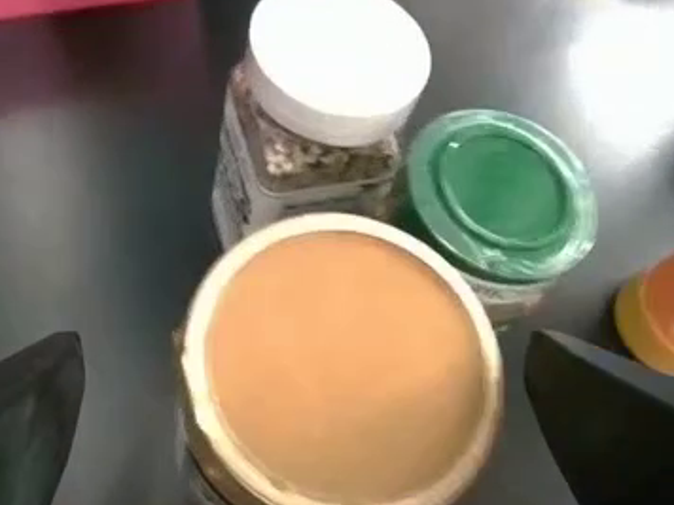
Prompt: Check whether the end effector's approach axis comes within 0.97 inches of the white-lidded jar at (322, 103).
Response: Nope.

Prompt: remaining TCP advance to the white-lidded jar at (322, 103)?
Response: About 0.049 metres.

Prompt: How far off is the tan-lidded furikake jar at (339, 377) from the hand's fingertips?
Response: About 0.004 metres.

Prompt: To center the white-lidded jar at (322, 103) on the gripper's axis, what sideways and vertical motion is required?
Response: Right: 0.003 metres; up: 0.040 metres.

